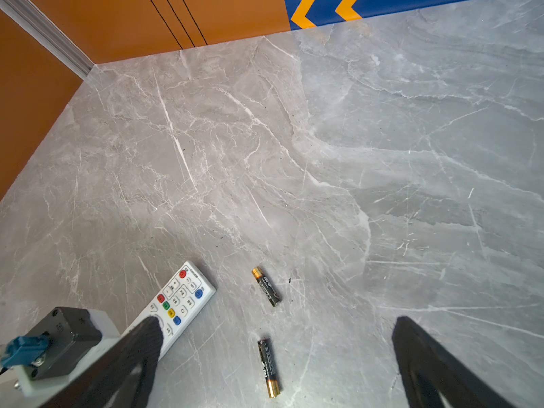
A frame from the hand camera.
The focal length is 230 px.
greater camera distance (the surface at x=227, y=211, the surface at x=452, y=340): surface at x=227, y=211
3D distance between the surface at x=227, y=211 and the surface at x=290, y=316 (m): 0.14
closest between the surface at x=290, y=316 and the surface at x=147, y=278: surface at x=290, y=316
